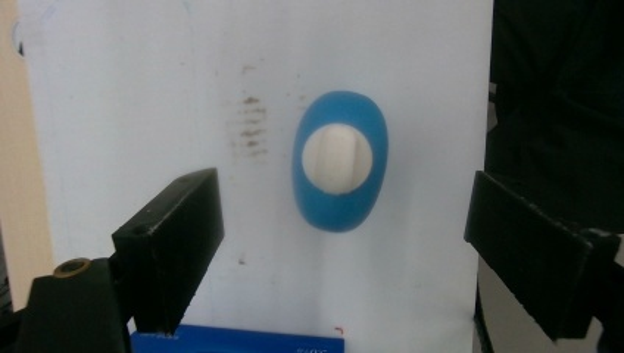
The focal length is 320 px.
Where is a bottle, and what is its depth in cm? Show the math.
Position in the image: (339, 202)
Endpoints: (332, 229), (346, 92)
Span in pixels = √((346 − 332)² + (229 − 92)²) = 138 px
Actual span ≈ 7.7 cm
Depth = focal length × actual span ÷ span in pixels = 320 × 7.7 ÷ 138 = 17.9 cm
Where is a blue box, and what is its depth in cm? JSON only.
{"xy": [236, 339], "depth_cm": 36.1}
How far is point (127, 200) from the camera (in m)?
0.374
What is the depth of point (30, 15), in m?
0.356
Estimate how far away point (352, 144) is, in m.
0.139
